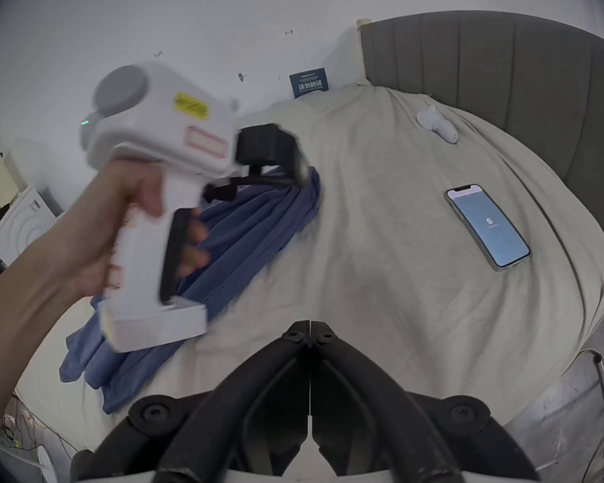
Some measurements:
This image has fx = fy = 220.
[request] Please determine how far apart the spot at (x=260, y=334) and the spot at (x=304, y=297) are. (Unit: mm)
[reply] 62 millimetres.
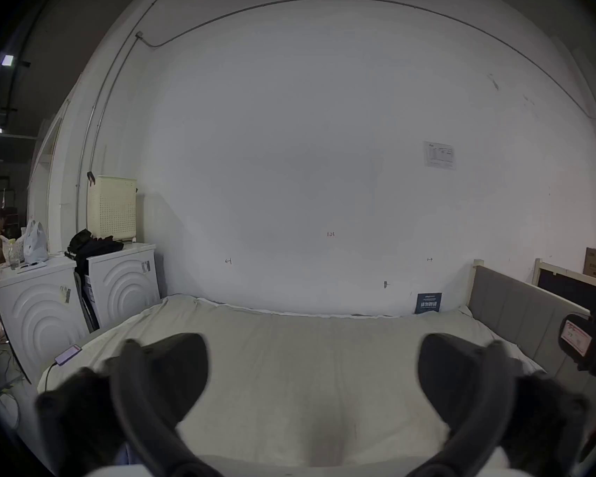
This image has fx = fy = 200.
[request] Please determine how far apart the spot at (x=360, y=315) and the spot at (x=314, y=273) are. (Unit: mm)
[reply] 378 millimetres.
